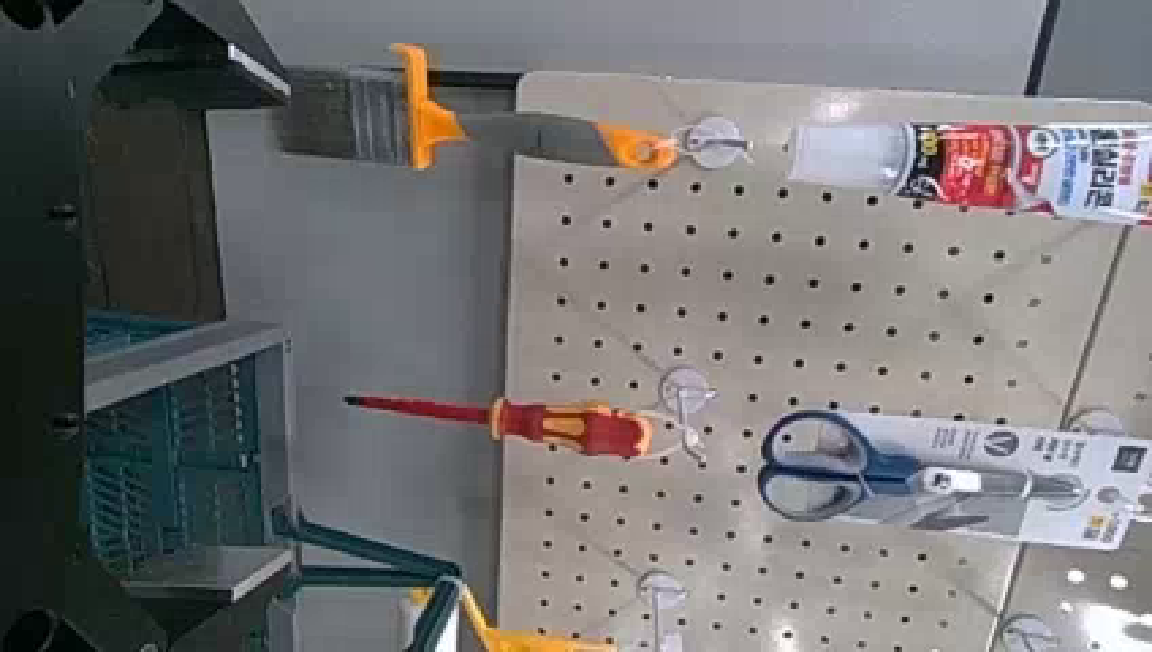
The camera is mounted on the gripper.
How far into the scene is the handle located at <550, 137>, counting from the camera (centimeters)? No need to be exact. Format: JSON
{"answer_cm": 34}

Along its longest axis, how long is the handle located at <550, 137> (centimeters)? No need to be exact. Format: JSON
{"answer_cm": 13}

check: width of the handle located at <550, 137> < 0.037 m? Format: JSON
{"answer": true}

